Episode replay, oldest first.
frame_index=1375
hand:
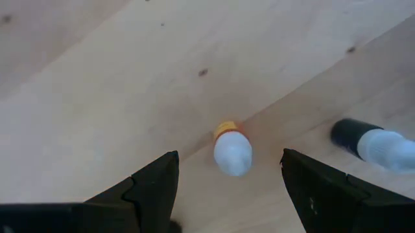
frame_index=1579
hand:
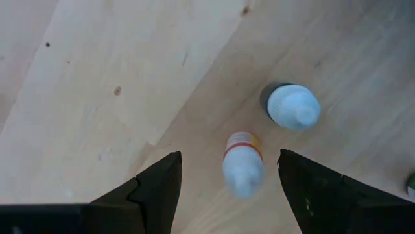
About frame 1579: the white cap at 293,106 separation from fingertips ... 5 cm.
